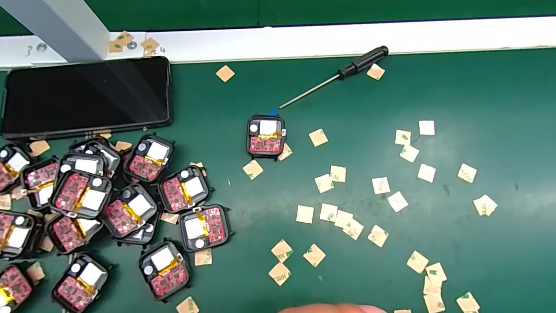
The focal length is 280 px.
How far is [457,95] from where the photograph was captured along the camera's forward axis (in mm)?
303

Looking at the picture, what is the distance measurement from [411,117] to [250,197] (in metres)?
0.19

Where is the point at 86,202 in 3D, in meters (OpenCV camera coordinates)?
(-0.162, 0.039, 0.234)

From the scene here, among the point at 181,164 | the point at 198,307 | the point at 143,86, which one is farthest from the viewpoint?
the point at 143,86

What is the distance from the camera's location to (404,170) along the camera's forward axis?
27.8 cm

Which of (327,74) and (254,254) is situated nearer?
(254,254)

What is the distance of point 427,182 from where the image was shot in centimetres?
27.5

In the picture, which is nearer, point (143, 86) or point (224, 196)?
point (224, 196)

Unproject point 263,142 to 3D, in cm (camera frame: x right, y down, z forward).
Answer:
(-1.5, -1.4, 27.6)

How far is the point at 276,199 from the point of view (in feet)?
0.88

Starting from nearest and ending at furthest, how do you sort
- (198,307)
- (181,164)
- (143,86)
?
(198,307) < (181,164) < (143,86)

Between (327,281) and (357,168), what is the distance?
0.366 ft

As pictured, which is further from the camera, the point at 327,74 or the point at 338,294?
the point at 327,74

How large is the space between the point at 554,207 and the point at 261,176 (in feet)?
0.95

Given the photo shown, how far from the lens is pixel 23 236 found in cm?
24.4

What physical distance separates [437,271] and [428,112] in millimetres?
160

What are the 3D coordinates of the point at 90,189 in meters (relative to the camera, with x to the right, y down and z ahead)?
(-0.161, 0.029, 0.237)

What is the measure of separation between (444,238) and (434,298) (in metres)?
0.05

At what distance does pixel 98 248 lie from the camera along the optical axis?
255 mm

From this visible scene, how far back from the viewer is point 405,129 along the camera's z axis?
28.9 cm

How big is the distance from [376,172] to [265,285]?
0.15 m

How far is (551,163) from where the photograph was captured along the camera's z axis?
28.0 centimetres

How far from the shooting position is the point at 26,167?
10.12 inches
